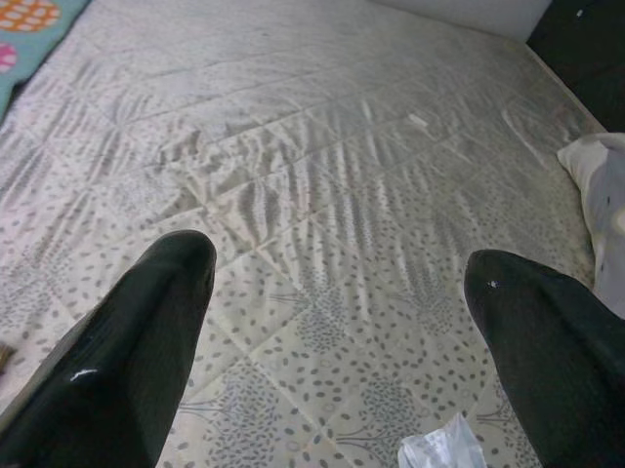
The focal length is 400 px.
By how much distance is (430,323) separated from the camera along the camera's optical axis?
1.573 ft

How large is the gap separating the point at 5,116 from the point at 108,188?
181 millimetres

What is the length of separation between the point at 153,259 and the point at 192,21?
89.3 cm

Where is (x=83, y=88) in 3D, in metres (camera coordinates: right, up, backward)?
(-0.352, 0.222, -0.595)

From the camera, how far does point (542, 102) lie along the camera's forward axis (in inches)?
41.41

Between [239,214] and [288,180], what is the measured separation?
0.335 ft

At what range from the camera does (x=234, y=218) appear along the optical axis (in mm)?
506

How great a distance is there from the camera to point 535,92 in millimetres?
1089

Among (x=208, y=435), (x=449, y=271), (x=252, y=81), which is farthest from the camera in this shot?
(x=252, y=81)

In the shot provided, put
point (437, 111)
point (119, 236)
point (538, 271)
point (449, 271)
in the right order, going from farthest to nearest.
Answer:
point (437, 111) > point (449, 271) > point (119, 236) > point (538, 271)

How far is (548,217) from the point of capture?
0.707 meters

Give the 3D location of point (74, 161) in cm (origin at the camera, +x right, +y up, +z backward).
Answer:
(-30.6, 9.4, -49.9)

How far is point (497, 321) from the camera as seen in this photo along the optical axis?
0.285 feet

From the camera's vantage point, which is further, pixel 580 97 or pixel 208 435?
pixel 580 97

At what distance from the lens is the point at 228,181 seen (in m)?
0.547

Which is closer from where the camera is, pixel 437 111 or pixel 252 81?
pixel 252 81

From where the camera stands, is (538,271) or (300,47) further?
(300,47)

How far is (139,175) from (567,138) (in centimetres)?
95.2

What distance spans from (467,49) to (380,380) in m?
1.087

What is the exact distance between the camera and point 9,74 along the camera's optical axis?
56.3cm

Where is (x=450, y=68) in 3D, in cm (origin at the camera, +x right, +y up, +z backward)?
(34.6, 43.3, -103.0)

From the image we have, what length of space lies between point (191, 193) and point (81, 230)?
0.441 ft

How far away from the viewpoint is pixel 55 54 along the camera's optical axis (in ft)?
2.063
